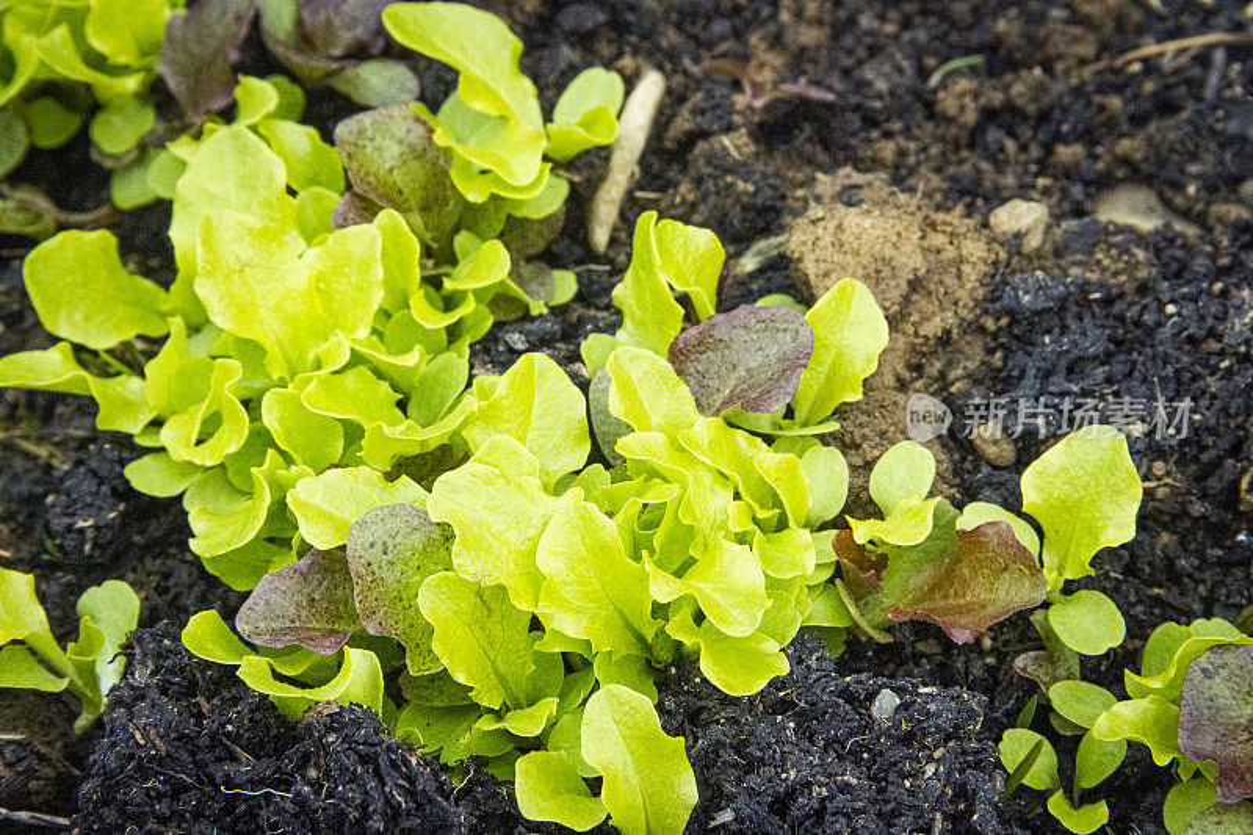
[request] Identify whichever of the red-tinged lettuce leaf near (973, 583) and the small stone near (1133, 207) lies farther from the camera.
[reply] the small stone
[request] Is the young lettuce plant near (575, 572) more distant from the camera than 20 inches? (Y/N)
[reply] N
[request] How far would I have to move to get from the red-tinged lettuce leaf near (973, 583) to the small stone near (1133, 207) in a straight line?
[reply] around 6.1 inches
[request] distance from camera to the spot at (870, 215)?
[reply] around 16.4 inches
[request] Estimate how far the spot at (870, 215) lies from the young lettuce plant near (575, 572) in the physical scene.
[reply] around 6.0 inches
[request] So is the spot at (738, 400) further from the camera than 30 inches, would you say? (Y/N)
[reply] N
